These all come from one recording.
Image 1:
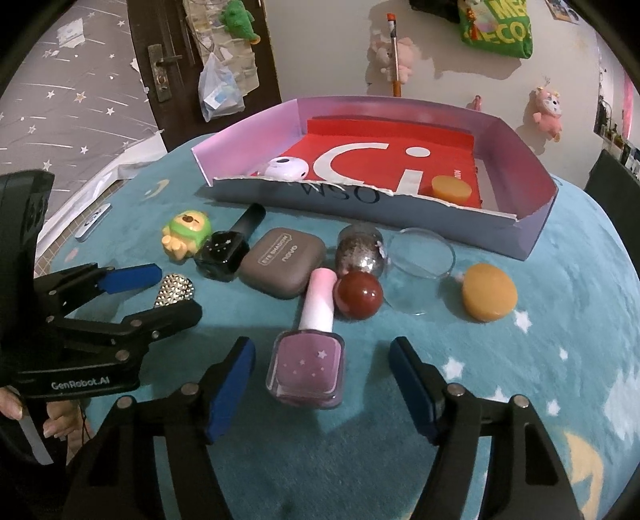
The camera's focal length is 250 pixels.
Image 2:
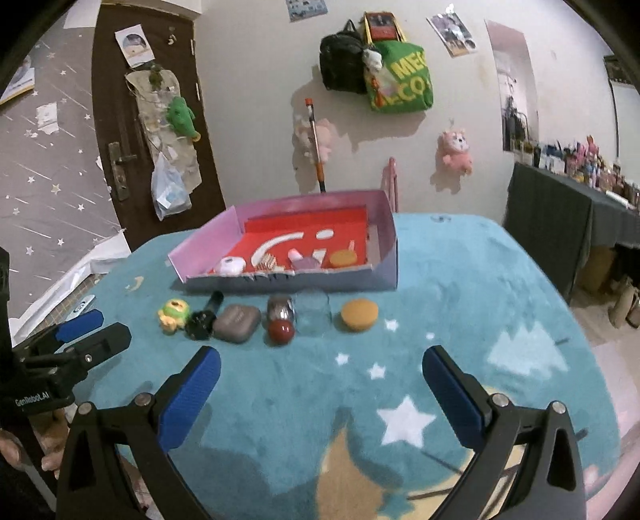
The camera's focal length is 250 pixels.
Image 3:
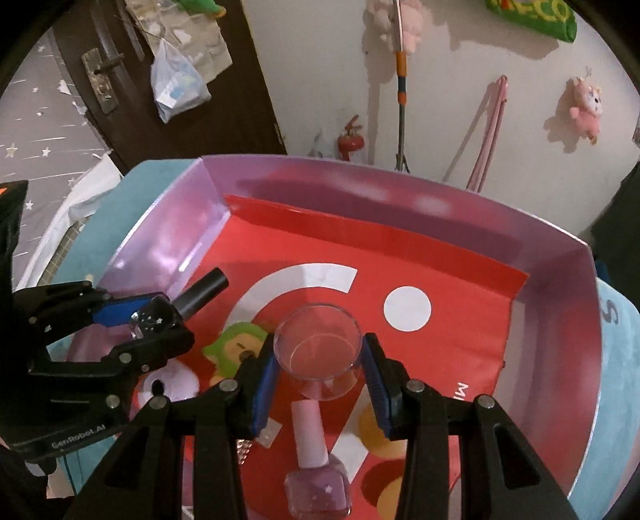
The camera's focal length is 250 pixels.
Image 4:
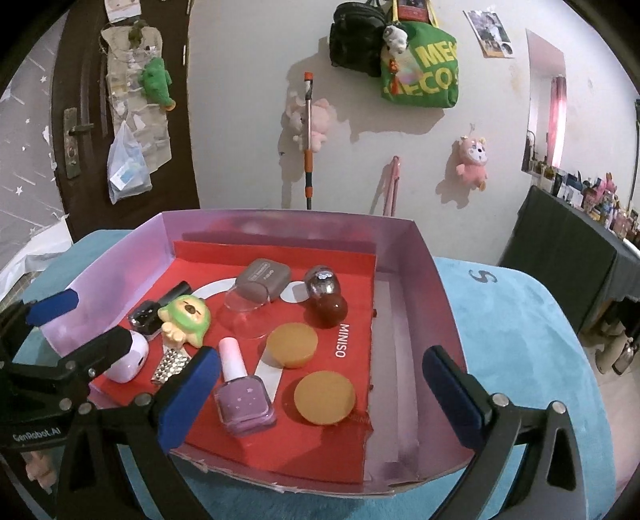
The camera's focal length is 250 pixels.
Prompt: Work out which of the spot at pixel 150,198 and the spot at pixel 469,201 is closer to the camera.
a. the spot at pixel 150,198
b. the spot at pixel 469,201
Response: a

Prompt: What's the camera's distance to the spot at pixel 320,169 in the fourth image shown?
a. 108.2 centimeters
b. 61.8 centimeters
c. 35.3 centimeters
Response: a

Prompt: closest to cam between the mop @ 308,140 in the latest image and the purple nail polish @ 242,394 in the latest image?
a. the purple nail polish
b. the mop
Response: a

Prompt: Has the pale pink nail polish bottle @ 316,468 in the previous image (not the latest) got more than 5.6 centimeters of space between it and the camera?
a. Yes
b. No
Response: a

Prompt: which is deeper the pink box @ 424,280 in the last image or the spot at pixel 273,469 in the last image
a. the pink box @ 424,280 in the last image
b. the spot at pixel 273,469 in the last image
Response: a

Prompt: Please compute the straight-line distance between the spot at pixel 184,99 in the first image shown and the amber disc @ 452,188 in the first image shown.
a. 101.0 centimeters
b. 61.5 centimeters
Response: a

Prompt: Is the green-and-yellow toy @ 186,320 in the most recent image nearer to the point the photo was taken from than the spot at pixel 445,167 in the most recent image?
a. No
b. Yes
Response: b

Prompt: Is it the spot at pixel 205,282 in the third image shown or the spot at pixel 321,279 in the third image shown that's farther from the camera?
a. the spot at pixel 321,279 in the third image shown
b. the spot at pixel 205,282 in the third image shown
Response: a

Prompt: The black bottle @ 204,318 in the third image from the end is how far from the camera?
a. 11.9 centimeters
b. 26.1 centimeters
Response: b

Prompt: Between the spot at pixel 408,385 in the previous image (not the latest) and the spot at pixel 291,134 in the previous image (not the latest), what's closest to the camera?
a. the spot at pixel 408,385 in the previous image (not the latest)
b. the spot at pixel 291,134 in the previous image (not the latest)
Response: a

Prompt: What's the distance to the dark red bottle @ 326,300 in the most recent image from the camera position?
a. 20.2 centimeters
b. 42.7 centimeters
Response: a

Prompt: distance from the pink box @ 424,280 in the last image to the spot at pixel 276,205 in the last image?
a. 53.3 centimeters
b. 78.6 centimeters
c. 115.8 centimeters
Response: c

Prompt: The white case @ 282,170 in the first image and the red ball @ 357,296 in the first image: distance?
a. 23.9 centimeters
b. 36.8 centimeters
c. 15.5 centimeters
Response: c

